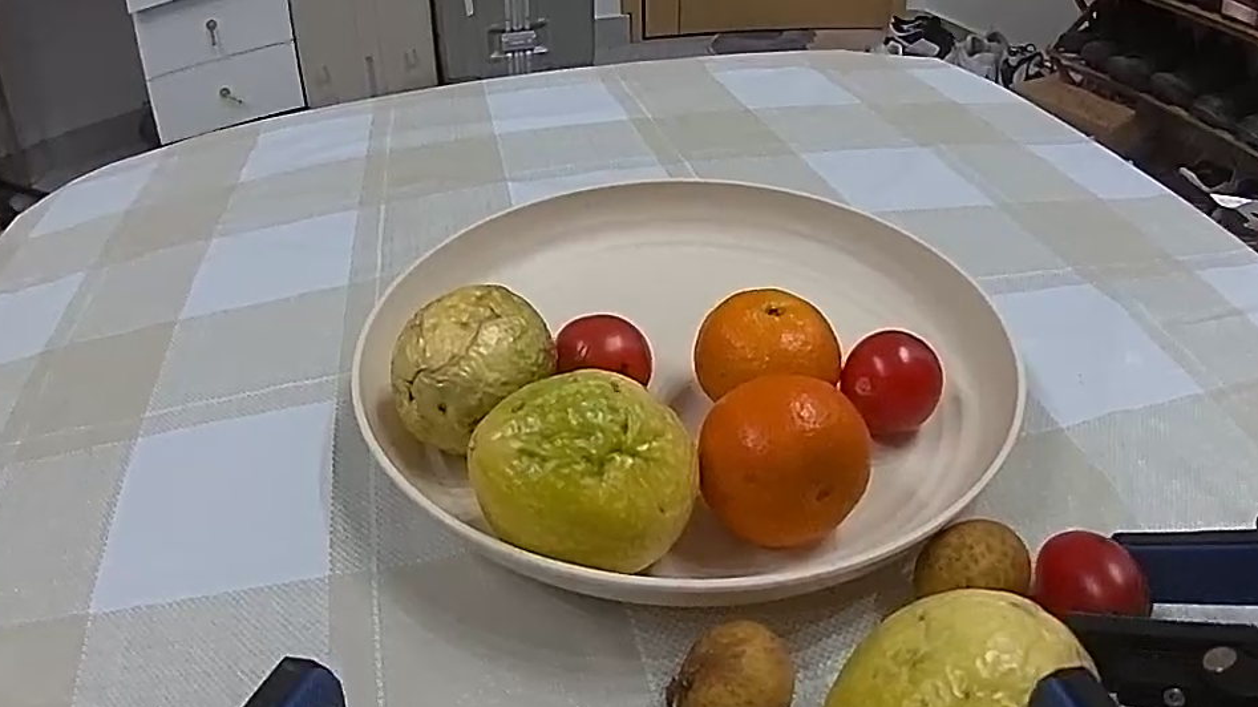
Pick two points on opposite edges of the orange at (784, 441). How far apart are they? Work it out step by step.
Real span ~ 4.8 cm
Edge pixels: (784, 375), (784, 548)
Apparent span = 548 - 375 = 173 px
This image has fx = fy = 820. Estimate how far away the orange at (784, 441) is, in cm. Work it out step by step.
Distance from the camera = focal length * real span / apparent span = 820 * 4.8 / 173 = 22.8 cm
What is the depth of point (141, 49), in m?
1.820
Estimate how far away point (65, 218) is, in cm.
45.5
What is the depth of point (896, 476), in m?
0.260
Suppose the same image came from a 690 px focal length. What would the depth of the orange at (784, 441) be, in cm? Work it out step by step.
Distance from the camera = focal length * real span / apparent span = 690 * 4.8 / 173 = 19.1 cm
